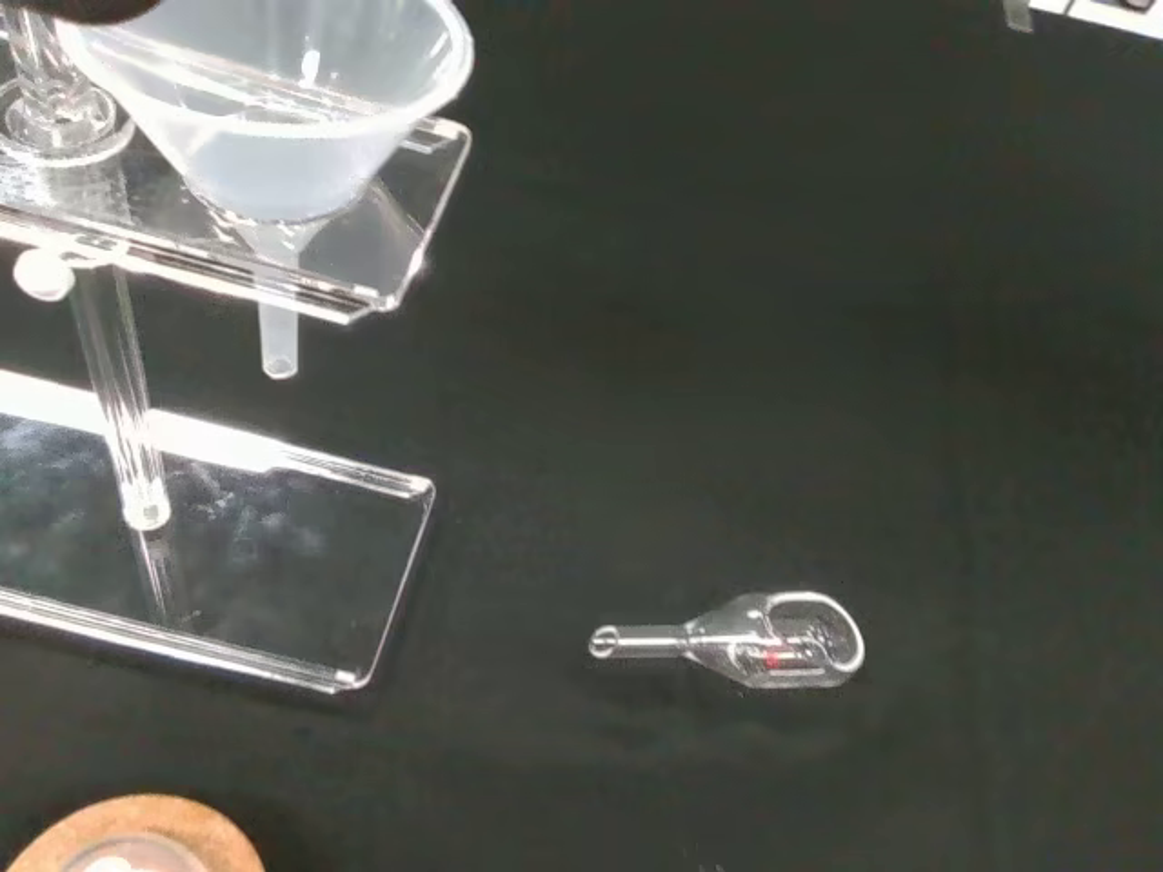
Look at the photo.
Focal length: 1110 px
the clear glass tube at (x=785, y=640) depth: 17 in
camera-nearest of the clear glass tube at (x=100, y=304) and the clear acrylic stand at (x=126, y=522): The clear glass tube
